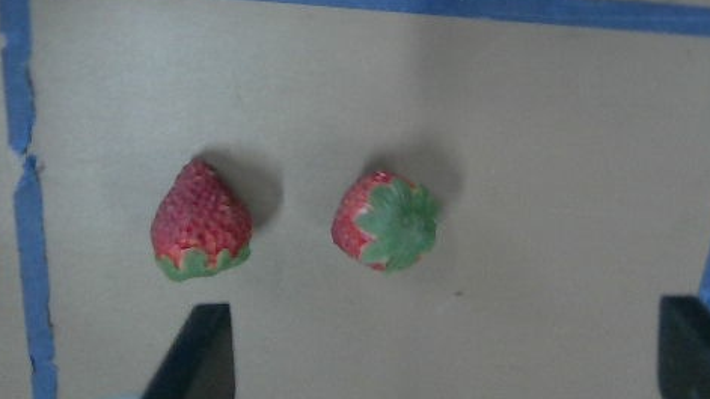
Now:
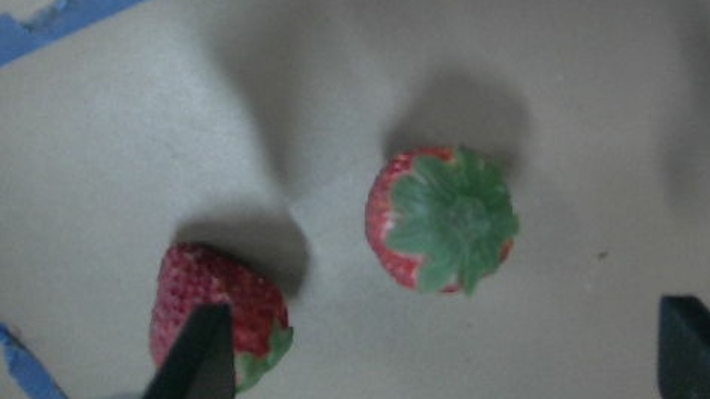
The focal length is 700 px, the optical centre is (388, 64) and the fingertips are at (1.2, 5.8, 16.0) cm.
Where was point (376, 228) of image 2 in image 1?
[350, 209]
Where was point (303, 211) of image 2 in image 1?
[292, 179]
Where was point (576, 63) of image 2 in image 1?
[506, 167]
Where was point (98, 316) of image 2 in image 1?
[108, 184]
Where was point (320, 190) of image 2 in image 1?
[312, 171]
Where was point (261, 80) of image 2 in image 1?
[319, 86]
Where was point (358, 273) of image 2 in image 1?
[302, 233]
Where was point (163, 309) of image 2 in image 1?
[180, 198]
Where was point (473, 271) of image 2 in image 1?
[398, 261]
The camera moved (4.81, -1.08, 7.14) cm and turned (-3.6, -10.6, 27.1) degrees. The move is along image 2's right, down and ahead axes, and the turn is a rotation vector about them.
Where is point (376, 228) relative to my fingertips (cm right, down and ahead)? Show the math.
Same point in image 1: (350, 209)
Lens distortion: small
Without the rotation = (350, 209) rotated by (3.6, 10.6, -27.1) degrees = (536, 138)
Shift in x = 536 - 376 = 160 px
Pixels from centre = 536 - 388 = 148 px
Depth = (focal length × move right - pixels from centre × move ahead) / shift = (700 × 4.81 - 148 × 7.14) / 160 = (3367 - 1056.72) / 160 = 2310.28 / 160 = 14.4 cm
Right of the camera = (x - centre x) × depth / focal length = (376 - 388) × 14.4 / 700 = -0.2 cm
Down from the camera = (y - centre y) × depth / focal length = (228 - 64) × 14.4 / 700 = 3.4 cm
Offset = (right, down, depth) - fingertips = (-0.2, 3.4, 14.4) - (1.2, 5.8, 16.0) = (-1.4, -2.4, -1.6) cm
Between the fingers? no
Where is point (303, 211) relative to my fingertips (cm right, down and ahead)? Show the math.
Same point in image 1: (292, 179)
Lens distortion: small
Without the rotation = (292, 179) rotated by (3.6, 10.6, -27.1) degrees = (470, 136)
Shift in x = 470 - 303 = 167 px
Pixels from centre = 470 - 388 = 82 px
Depth = (focal length × move right - pixels from centre × move ahead) / shift = (700 × 4.81 - 82 × 7.14) / 167 = (3367 - 585.48) / 167 = 2781.52 / 167 = 16.7 cm
Right of the camera = (x - centre x) × depth / focal length = (303 - 388) × 16.7 / 700 = -2.0 cm
Down from the camera = (y - centre y) × depth / focal length = (211 - 64) × 16.7 / 700 = 3.5 cm
Offset = (right, down, depth) - fingertips = (-2.0, 3.5, 16.7) - (1.2, 5.8, 16.0) = (-3.2, -2.3, 0.7) cm
Between the fingers? no
